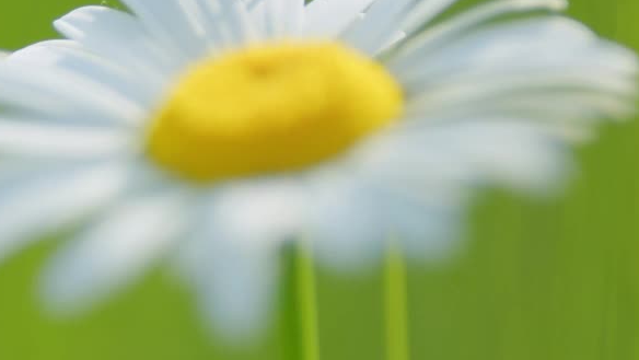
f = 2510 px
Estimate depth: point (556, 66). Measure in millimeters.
159 millimetres
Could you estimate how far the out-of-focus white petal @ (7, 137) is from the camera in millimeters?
166 millimetres
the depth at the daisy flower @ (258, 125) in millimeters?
168 millimetres
